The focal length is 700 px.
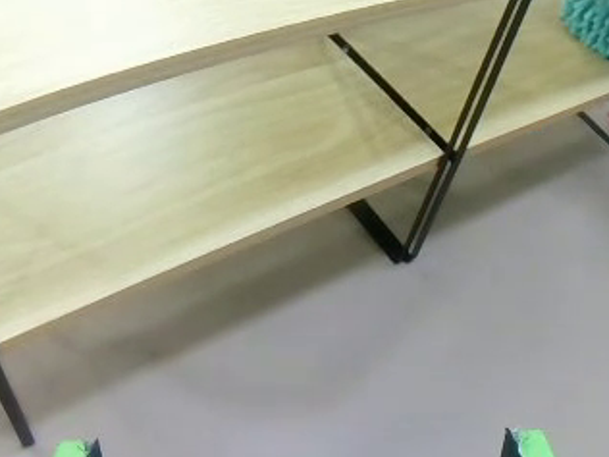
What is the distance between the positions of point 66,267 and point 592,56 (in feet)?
1.991

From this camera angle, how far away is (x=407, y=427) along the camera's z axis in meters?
0.604

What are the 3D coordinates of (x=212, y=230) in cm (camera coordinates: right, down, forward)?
(-6.6, 0.1, 50.3)

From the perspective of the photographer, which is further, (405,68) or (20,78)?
(405,68)

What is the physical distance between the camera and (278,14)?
0.373 m

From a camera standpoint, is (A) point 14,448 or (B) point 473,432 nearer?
(A) point 14,448

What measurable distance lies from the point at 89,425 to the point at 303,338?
8.31 inches

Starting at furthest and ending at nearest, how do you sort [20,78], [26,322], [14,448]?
1. [14,448]
2. [26,322]
3. [20,78]

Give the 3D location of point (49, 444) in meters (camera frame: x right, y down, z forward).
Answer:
(-0.214, 0.178, 0.539)

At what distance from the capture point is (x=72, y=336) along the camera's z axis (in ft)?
1.991

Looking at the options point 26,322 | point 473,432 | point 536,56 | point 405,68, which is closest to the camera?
point 26,322

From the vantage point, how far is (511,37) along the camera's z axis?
19.50 inches

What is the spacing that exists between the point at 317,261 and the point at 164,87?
0.233 meters

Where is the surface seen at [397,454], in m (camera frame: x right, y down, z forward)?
(0.082, 0.196, 0.585)

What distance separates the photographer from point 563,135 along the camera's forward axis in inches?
35.35

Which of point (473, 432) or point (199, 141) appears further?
point (473, 432)

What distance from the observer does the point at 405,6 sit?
1.348 feet

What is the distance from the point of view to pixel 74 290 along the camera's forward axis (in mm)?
454

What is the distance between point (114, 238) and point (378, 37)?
352 mm

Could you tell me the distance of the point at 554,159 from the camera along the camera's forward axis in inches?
33.96

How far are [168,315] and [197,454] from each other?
0.139 meters

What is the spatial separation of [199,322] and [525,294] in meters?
0.343

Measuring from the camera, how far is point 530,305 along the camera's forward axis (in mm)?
711
